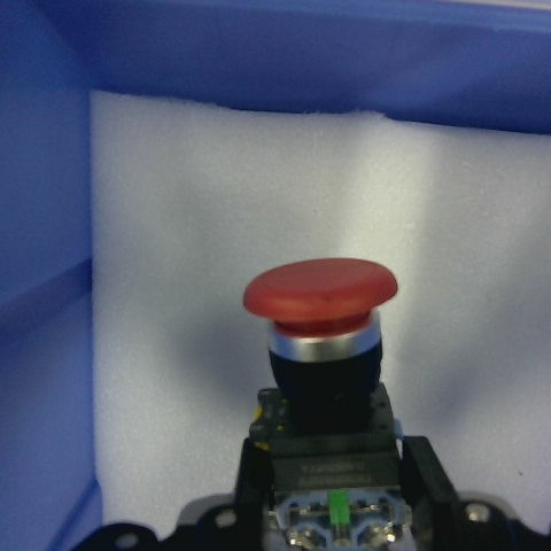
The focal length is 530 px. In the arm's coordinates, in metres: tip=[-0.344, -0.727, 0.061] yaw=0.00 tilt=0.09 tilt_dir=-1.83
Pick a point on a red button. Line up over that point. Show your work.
Red button: pixel (325, 295)
Spot straight below the gripper: (336, 471)
Offset right in the picture ≈ -0.003 m
Offset up in the picture ≈ 0.058 m
Picture right, in the arm's axes = (cos(yaw), sin(yaw)) = (cos(0.00), sin(0.00)) = (1.000, 0.000)
Picture up, in the arm's axes = (-sin(yaw), cos(yaw)) = (0.000, 1.000)
Move = offset right × picture right + offset up × picture up = -0.003 × (1.000, 0.000) + 0.058 × (0.000, 1.000) = (-0.003, 0.058) m
Target = tip + move = (-0.344, -0.727) + (-0.003, 0.058) = (-0.347, -0.669) m
Distance to move = √((-0.003)² + 0.058²) = 0.058 m
Lined up already (within 0.02 m)? 0.058 ≥ 0.02, so no
